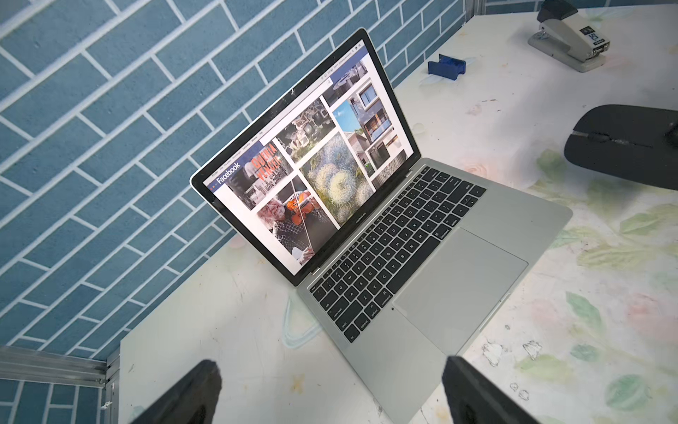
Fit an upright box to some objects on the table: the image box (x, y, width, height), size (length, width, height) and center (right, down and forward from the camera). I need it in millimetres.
- silver laptop: [191, 29, 381, 394], [306, 280, 196], [53, -11, 289] mm

